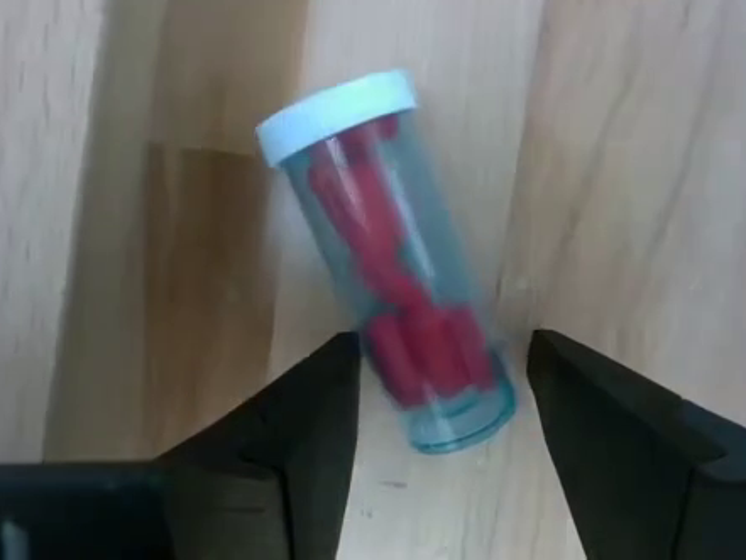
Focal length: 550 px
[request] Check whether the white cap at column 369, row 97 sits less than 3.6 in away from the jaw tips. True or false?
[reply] True.
